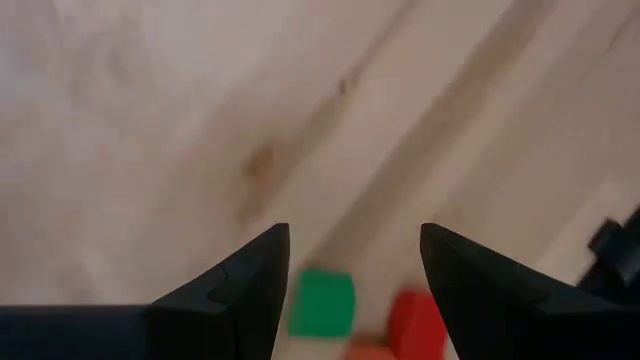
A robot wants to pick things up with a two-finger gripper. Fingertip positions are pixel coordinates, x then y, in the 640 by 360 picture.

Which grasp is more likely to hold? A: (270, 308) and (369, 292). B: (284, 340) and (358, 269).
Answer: A

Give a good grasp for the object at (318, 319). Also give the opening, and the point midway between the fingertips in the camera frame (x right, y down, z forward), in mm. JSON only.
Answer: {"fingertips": [[269, 310], [369, 300]], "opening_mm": 57, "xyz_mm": [-1, 68, 180]}

